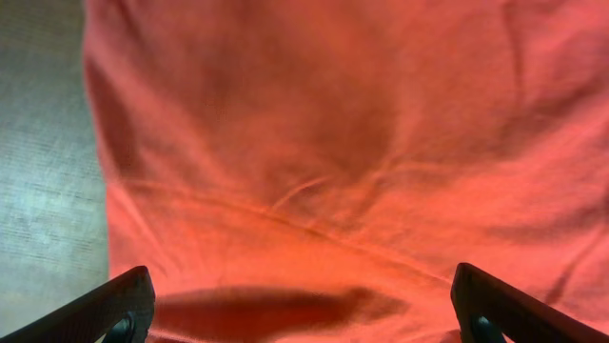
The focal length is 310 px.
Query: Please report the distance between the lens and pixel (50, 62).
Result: From the viewpoint of this photo, pixel (50, 62) is 12.3 cm away.
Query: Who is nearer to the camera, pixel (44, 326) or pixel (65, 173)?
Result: Comparing how far pixel (44, 326) and pixel (65, 173) are from the camera, the nearer is pixel (44, 326).
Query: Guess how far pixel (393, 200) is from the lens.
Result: The estimated depth of pixel (393, 200) from the camera is 13.7 cm.
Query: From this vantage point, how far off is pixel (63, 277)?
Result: Looking through the camera, pixel (63, 277) is about 15.4 cm away.
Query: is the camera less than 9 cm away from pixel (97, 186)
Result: No.
